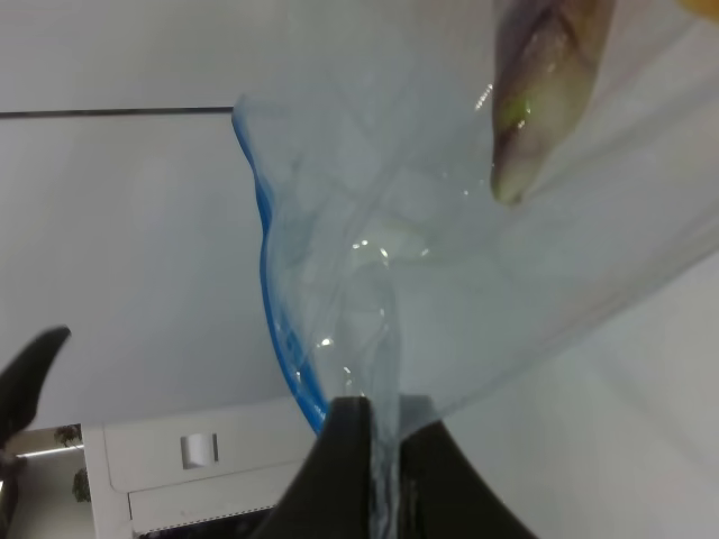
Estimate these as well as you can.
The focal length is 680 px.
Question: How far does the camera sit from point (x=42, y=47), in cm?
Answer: About 55.8 cm from the camera.

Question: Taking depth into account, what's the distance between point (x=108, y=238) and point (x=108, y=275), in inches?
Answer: roughly 1.6 in

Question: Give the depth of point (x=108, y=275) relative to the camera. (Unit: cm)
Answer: 68.8 cm or so.

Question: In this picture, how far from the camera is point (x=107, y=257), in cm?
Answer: 67.8 cm, roughly.

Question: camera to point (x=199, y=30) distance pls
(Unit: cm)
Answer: Depth: 57.3 cm.

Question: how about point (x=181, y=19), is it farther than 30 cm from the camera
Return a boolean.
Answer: True

